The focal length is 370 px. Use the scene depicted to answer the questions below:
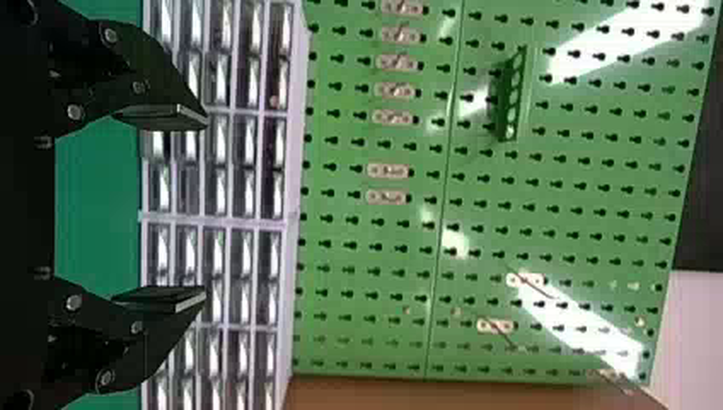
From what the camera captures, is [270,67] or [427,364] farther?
[427,364]

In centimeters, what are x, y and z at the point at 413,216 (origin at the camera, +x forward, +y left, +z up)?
(80.6, -10.9, -1.7)

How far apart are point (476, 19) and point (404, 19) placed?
5.95 inches

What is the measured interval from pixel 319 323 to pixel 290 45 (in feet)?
1.88

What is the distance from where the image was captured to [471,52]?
0.77m

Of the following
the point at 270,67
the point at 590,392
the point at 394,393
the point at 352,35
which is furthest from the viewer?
the point at 590,392

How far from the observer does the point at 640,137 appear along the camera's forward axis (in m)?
0.80

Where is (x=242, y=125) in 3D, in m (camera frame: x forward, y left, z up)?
(0.598, 0.196, 0.135)

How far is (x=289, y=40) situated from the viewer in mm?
582

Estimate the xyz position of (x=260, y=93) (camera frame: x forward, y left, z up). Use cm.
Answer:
(59.2, 16.6, 18.6)

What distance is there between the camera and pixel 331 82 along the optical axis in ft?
2.51

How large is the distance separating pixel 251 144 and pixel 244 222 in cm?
13.0

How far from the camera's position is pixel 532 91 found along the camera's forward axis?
78.3cm

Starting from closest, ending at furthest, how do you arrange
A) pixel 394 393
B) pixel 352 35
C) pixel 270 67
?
pixel 270 67 → pixel 352 35 → pixel 394 393

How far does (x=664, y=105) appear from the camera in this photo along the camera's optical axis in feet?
2.61

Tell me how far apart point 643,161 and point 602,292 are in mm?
311

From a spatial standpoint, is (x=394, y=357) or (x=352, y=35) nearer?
(x=352, y=35)

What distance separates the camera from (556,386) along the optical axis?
882 millimetres

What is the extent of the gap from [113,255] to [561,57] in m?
0.92

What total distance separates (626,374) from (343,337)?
69.0 centimetres

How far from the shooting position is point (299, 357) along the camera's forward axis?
0.83 meters

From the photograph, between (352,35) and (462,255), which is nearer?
(352,35)

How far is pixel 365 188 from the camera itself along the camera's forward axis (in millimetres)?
794
